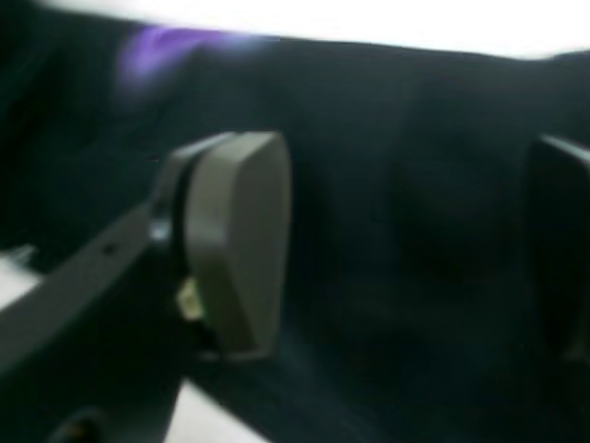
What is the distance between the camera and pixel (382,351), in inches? 8.1 inches
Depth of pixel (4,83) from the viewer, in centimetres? 32.3 centimetres
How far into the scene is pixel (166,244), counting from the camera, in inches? 3.3 inches
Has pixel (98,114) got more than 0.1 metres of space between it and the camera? yes
